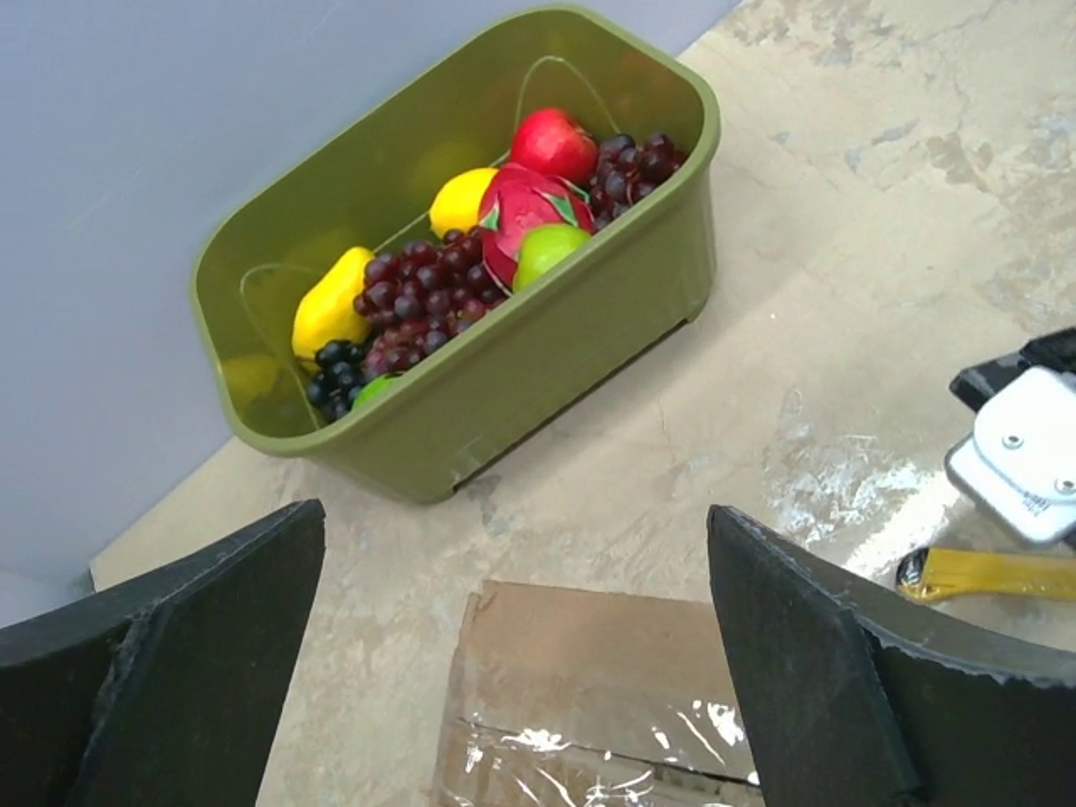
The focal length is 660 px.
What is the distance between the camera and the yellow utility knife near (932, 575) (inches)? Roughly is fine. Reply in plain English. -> The camera is separated from the yellow utility knife near (932, 575) by 15 inches.
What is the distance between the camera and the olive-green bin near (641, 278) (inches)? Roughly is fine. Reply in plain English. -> The camera is separated from the olive-green bin near (641, 278) by 17 inches.
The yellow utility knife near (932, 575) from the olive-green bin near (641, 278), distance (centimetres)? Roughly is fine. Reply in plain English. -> The yellow utility knife near (932, 575) and the olive-green bin near (641, 278) sit about 26 centimetres from each other.
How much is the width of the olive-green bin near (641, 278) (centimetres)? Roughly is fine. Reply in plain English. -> The width across the olive-green bin near (641, 278) works out to 37 centimetres.
